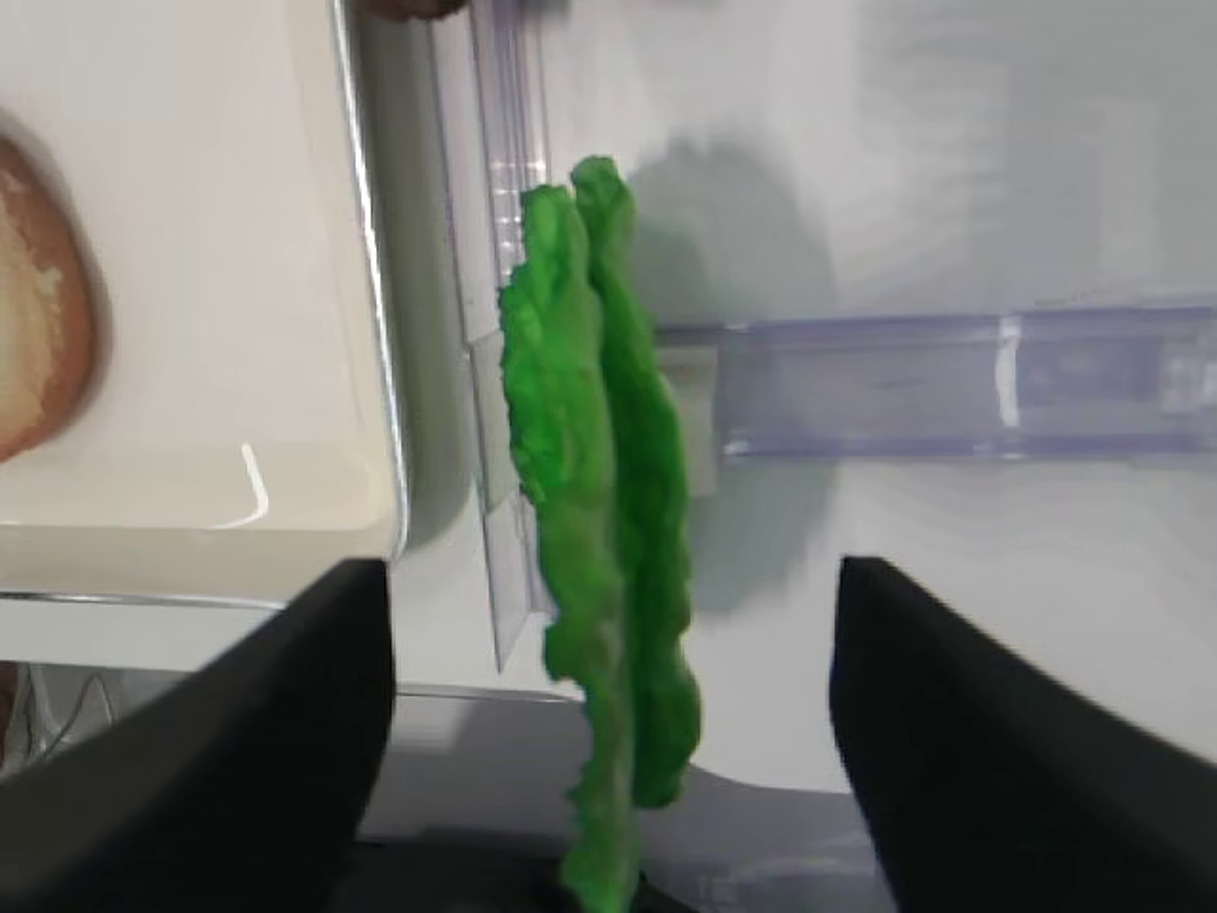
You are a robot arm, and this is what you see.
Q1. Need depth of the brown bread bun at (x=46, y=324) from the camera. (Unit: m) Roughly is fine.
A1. 0.23 metres

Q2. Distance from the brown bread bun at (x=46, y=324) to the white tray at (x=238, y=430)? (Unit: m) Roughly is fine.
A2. 0.05 metres

